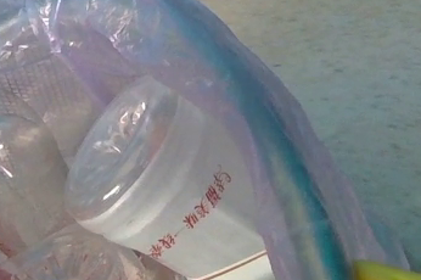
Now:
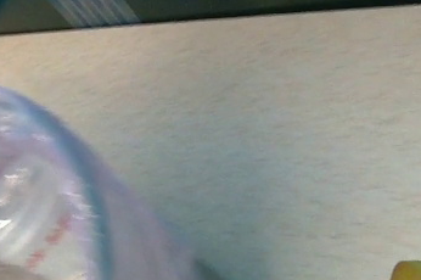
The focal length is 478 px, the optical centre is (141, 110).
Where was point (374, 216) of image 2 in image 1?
hidden
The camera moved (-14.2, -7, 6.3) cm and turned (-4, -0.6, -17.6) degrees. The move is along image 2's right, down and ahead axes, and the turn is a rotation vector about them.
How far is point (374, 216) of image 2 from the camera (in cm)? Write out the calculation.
Same point in image 1: hidden, so can't triangulate
Depth by eye ≈ 39.9 cm
